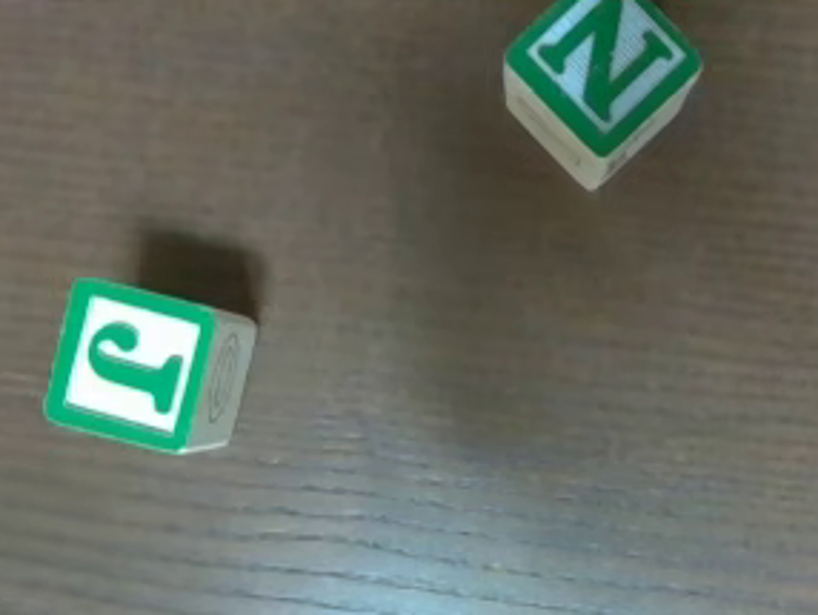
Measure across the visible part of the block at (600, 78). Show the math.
True size ≈ 3.2 cm
Opposite edges: (542, 15), (653, 134)
Size in the image = √((653 − 542)² + (134 − 15)²) = 163 px
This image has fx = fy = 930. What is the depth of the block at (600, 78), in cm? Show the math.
Distance = focal length × true size ÷ size in the image = 930 × 3.2 ÷ 163 = 18.3 cm
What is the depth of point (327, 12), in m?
0.212
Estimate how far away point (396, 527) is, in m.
0.217
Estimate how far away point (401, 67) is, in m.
0.212
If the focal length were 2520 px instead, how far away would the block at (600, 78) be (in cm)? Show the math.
Distance = focal length × true size ÷ size in the image = 2520 × 3.2 ÷ 163 = 49.5 cm
